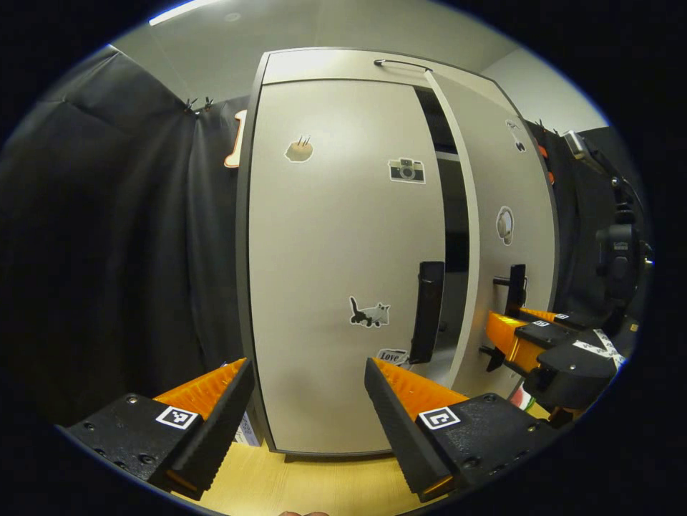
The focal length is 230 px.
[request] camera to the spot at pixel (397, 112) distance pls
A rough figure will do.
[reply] About 11 in.
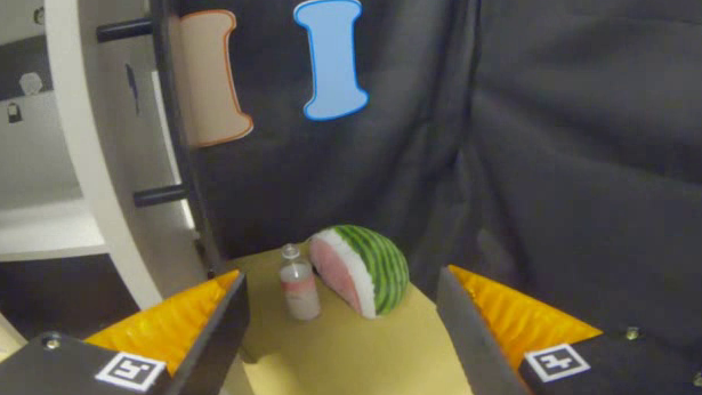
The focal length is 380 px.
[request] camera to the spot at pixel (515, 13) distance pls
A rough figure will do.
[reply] About 25 in.
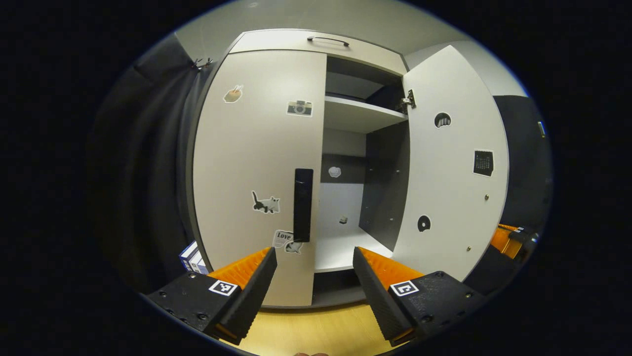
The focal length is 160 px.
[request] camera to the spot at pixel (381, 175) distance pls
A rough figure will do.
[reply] About 21 in.
